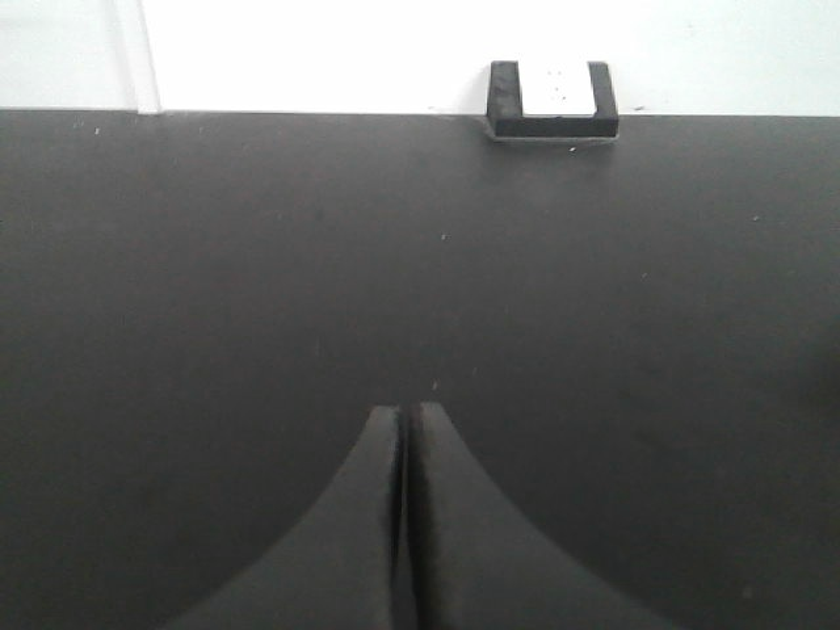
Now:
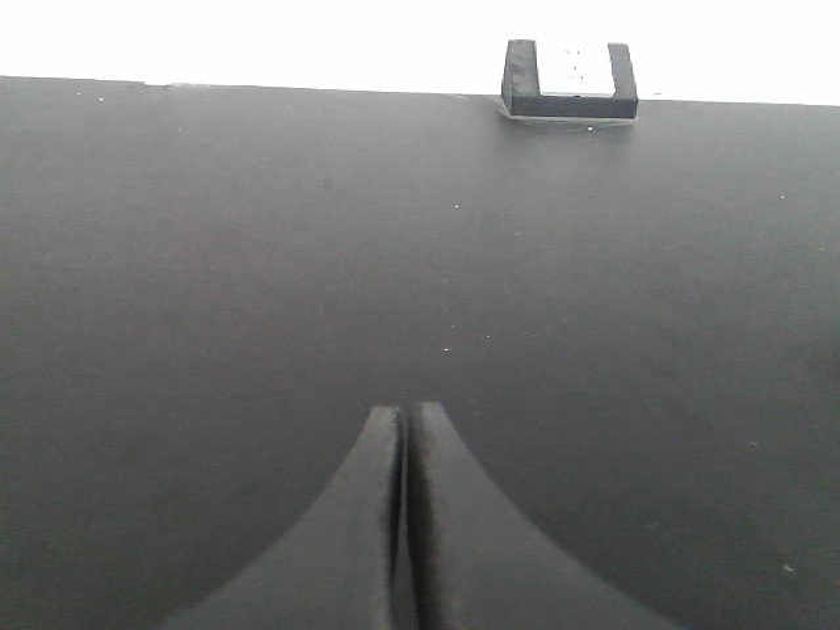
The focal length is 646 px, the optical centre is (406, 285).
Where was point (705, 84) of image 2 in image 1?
[685, 99]
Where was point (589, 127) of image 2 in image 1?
[572, 148]
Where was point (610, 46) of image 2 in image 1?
[591, 65]
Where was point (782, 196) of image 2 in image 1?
[757, 216]
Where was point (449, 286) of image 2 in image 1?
[437, 320]
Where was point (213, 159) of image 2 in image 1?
[208, 192]
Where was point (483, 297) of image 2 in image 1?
[469, 330]
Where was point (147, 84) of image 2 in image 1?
[141, 113]
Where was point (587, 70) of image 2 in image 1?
[568, 90]
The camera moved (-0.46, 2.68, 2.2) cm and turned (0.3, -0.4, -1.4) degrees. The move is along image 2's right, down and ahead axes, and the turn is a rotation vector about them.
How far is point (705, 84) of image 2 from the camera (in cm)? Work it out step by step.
In image 1: (685, 99)
Lens distortion: small
Corrected for the turn = (685, 99) rotated by (-0.3, 0.4, 1.4) degrees = (694, 109)
Parallax in y = 109 - 84 = 25 px
Pixels from centre = 109 - 285 = -176 px
Depth = (focal length * move down - pixels from centre * move ahead) / parallax = (646 * 2.68 - (-176) * 2.2) / 25 = (1731.28 - (-387.2)) / 25 = 2118.48 / 25 = 84.7 cm
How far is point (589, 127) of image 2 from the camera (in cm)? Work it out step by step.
In image 1: (572, 148)
Lens distortion: small
Corrected for the turn = (572, 148) rotated by (-0.3, 0.4, 1.4) degrees = (580, 155)
Parallax in y = 155 - 127 = 28 px
Pixels from centre = 155 - 285 = -130 px
Depth = (focal length * move down - pixels from centre * move ahead) / parallax = (646 * 2.68 - (-130) * 2.2) / 28 = (1731.28 - (-286)) / 28 = 2017.28 / 28 = 72.0 cm
